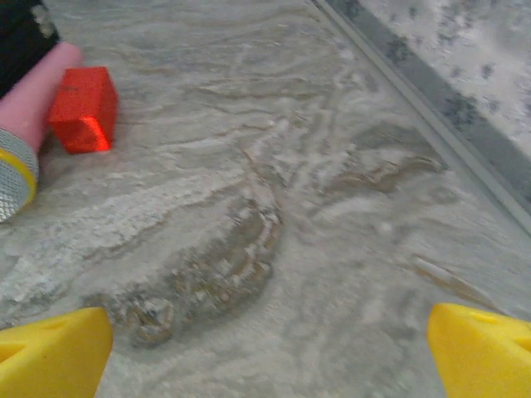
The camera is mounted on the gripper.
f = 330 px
1. how wide the red block located at column 82, row 109 is?
4.9 centimetres
